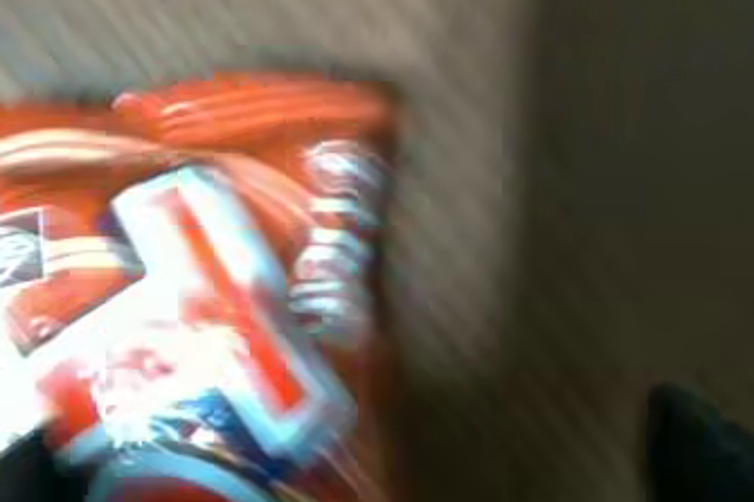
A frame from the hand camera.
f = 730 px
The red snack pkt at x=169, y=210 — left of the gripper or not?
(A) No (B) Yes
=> B
